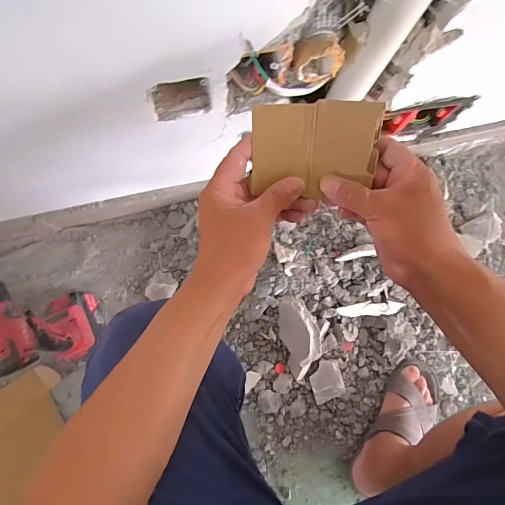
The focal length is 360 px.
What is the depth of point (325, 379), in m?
0.692
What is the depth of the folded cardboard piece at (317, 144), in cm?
32.0
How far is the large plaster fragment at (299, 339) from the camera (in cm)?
69.0
